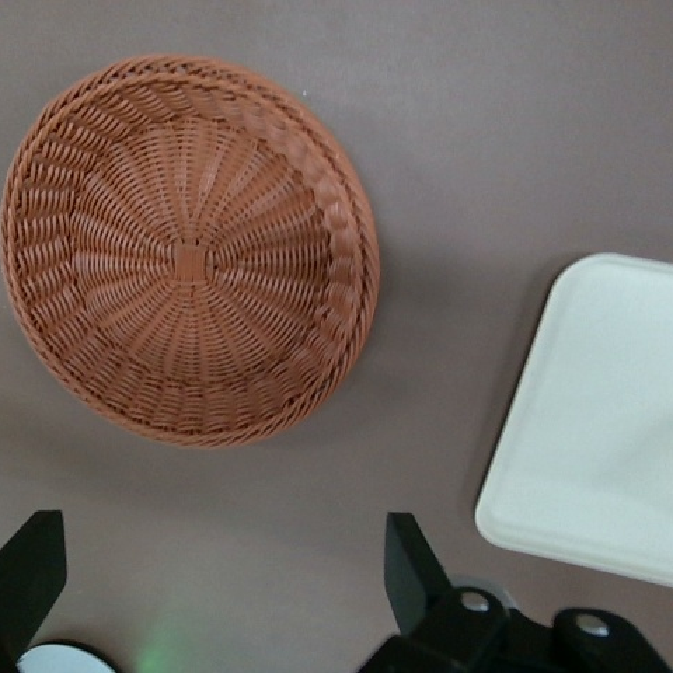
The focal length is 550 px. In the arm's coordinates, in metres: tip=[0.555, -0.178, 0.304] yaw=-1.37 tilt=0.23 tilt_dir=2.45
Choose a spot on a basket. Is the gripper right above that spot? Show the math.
Basket: pixel (189, 248)
Going straight down, the gripper lands at: (318, 299)
Gap right in the image ≈ -0.104 m
Gap up in the image ≈ 0.039 m
Image right, in the arm's axes = (cos(yaw), sin(yaw)) = (cos(-1.37), sin(-1.37)) = (0.199, -0.980)
Image up, in the arm's axes = (-sin(yaw), cos(yaw)) = (0.980, 0.199)
Move = gap right × image right + gap up × image up = -0.104 × (0.199, -0.980) + 0.039 × (0.980, 0.199) = (0.018, 0.110) m
Target = tip + move = (0.555, -0.178) + (0.018, 0.110) = (0.573, -0.068) m
Length of the move = √(0.018² + 0.110²) = 0.111 m
Lined up (within 0.02 m)? 0.111 ≥ 0.02, so no
